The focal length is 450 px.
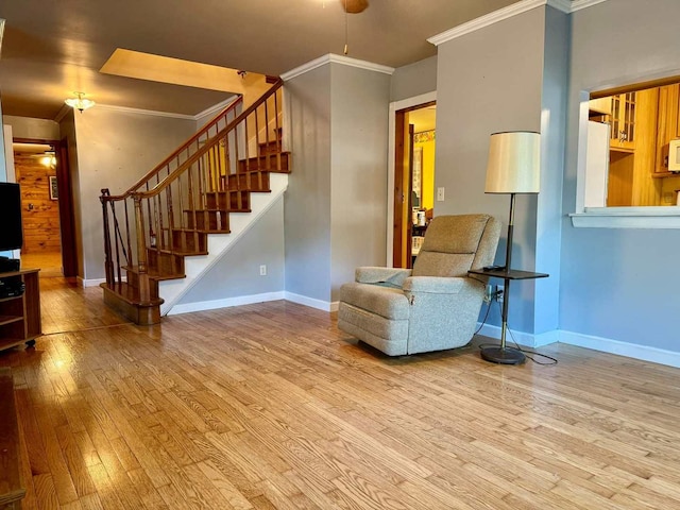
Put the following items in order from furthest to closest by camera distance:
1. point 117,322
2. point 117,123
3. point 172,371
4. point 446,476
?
point 117,123, point 117,322, point 172,371, point 446,476

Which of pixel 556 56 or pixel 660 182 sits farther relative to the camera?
pixel 660 182

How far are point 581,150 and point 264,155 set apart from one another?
337cm

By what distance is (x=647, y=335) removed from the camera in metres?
3.01

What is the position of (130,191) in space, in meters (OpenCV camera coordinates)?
(-2.08, -0.63, 4.47)

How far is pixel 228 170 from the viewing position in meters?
5.09

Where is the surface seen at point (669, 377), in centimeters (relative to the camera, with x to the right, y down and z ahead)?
(198, 74, 270)

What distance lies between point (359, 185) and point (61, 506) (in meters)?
3.68

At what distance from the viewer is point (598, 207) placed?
3246mm

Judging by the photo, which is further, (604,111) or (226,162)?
(226,162)

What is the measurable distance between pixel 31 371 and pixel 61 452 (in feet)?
4.22

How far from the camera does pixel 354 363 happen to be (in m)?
2.99

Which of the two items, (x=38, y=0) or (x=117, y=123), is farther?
(x=117, y=123)

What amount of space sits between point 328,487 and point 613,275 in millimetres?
2558

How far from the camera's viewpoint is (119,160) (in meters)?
6.43

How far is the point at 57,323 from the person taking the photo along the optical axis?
164 inches

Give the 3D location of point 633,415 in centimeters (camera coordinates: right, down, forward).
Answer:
(144, 79, 220)

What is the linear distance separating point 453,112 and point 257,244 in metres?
2.48

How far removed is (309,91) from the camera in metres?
4.66

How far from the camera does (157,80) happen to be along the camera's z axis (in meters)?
5.12

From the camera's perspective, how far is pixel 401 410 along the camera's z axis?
7.47ft

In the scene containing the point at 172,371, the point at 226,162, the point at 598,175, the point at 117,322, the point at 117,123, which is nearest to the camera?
the point at 172,371

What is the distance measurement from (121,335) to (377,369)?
2.22 m
